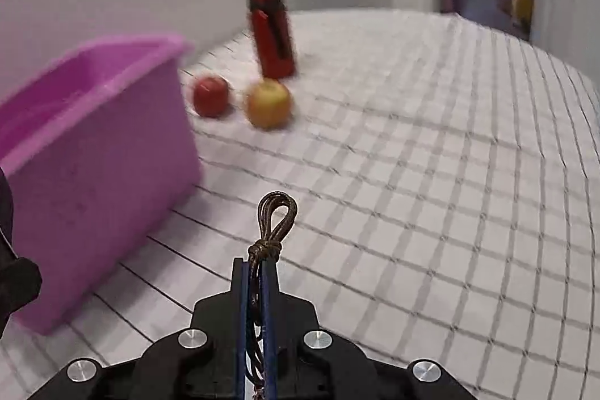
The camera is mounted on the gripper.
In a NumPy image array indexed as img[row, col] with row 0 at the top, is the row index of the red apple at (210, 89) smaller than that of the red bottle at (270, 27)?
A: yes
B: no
B
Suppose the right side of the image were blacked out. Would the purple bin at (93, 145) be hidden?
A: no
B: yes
A
